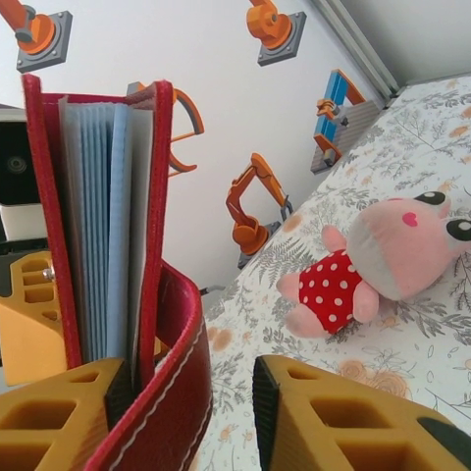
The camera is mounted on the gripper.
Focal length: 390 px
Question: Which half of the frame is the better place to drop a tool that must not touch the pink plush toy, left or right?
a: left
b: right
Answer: a

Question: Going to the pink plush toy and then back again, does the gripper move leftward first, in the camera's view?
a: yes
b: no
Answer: b

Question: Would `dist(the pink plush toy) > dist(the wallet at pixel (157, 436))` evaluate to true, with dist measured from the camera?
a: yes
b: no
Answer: a

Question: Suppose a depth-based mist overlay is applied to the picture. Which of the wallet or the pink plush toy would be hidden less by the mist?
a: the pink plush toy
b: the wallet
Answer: b

